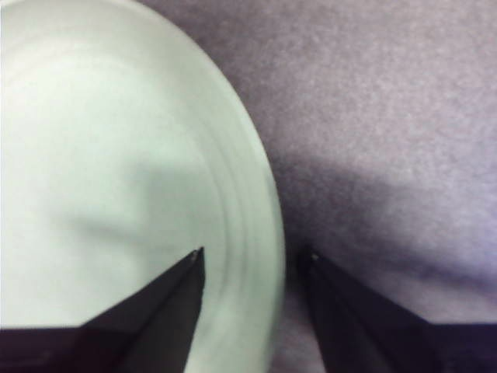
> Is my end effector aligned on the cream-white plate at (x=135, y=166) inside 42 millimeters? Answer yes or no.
no
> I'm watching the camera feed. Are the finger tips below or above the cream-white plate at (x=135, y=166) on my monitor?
below
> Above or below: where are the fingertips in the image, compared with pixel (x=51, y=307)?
above
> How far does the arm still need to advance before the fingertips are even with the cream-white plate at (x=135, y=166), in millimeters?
28 millimeters
